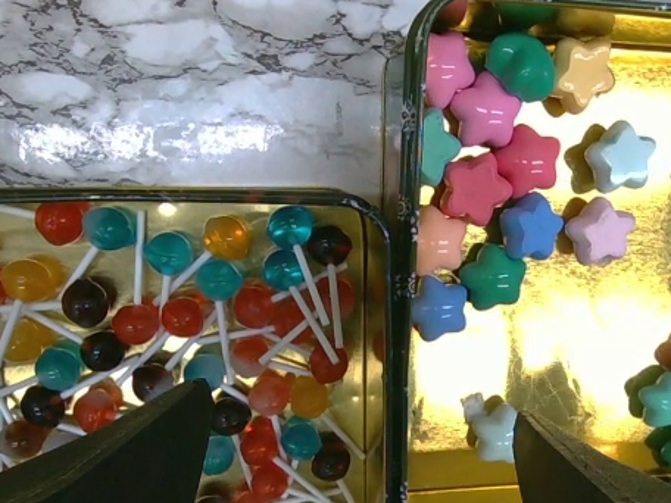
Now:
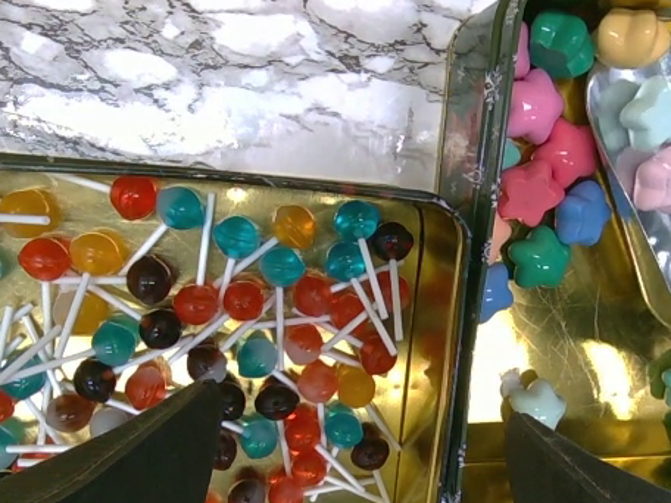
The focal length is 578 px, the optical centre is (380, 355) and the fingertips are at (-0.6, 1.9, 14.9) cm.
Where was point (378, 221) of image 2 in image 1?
[313, 226]
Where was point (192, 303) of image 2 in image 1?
[130, 323]
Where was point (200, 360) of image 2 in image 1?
[145, 380]
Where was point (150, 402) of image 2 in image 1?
[99, 424]
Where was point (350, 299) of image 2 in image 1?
[292, 308]
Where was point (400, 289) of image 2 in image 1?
[340, 294]
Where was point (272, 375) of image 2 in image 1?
[222, 390]
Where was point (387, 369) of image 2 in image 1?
[339, 377]
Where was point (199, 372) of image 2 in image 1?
[145, 393]
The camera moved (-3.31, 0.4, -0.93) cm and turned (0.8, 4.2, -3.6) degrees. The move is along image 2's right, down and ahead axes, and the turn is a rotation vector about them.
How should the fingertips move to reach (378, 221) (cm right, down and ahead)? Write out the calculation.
Same point in image 1: (313, 226)
Lens distortion: small
Without the rotation = (313, 226) rotated by (-0.8, -4.2, 3.6) degrees = (278, 228)
Disparity in x = 278 - 378 = -100 px
Pixels from centre = 278 - 380 = -102 px
Depth = (focal length * move right - pixels from centre * move ahead) / disparity = (578 * (-3.31) - (-102) * (-0.93)) / (-100) = (-1913.18 - 94.86) / (-100) = -2008.04 / (-100) = 20.1 cm
Right of the camera = (x - centre x) * depth / focal length = (378 - 380) * 20.1 / 578 = -0.1 cm
Down from the camera = (y - centre y) * depth / focal length = (221 - 355) * 20.1 / 578 = -4.7 cm
Offset = (right, down, depth) - fingertips = (-0.1, -4.7, 20.1) - (-0.6, 1.9, 14.9) = (0.5, -6.6, 5.2) cm
Between the fingers? no
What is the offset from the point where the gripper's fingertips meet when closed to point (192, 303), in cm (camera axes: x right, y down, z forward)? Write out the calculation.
Same point in image 1: (130, 323)
Lens distortion: small
Without the rotation = (130, 323) rotated by (-0.8, -4.2, 3.6) degrees = (81, 313)
Disparity in x = 81 - 192 = -111 px
Pixels from centre = 81 - 380 = -299 px
Depth = (focal length * move right - pixels from centre * move ahead) / disparity = (578 * (-3.31) - (-299) * (-0.93)) / (-111) = (-1913.18 - 278.07) / (-111) = -2191.25 / (-111) = 19.7 cm
Right of the camera = (x - centre x) * depth / focal length = (192 - 380) * 19.7 / 578 = -6.4 cm
Down from the camera = (y - centre y) * depth / focal length = (303 - 355) * 19.7 / 578 = -1.8 cm
Offset = (right, down, depth) - fingertips = (-6.4, -1.8, 19.7) - (-0.6, 1.9, 14.9) = (-5.8, -3.7, 4.8) cm
Between the fingers? no
